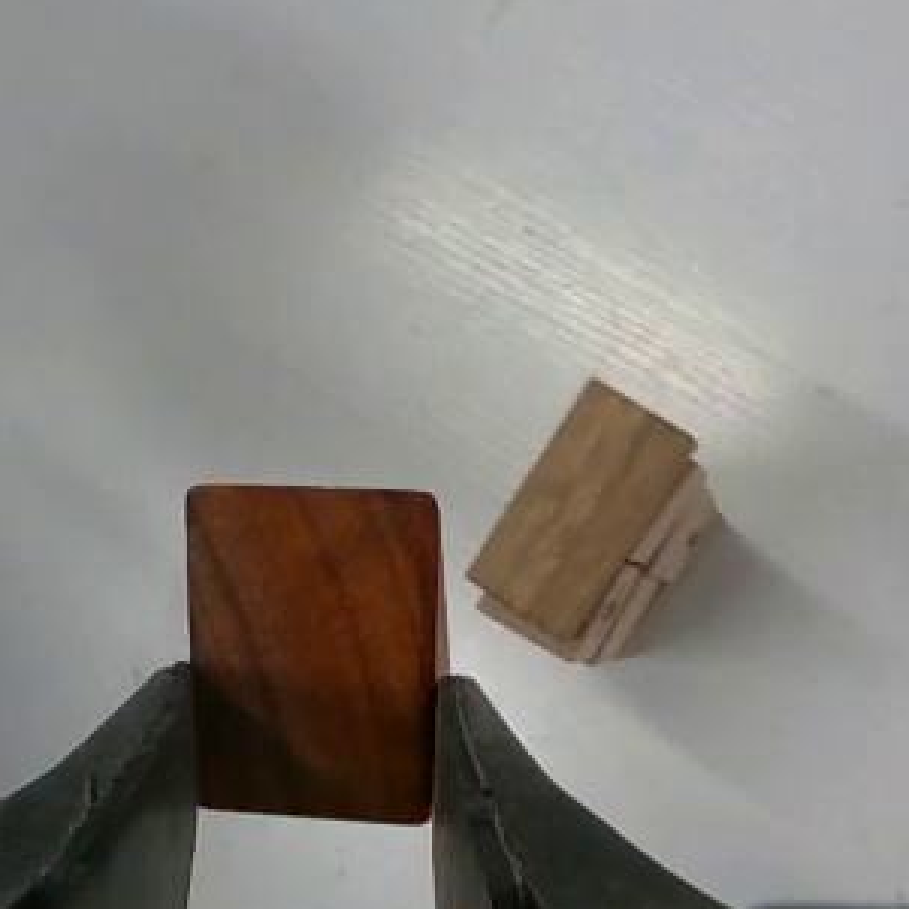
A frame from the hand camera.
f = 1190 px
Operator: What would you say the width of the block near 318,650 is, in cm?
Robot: Looks like 3.0 centimeters.
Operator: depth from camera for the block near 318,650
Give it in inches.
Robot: The block near 318,650 sits about 5.5 inches away.
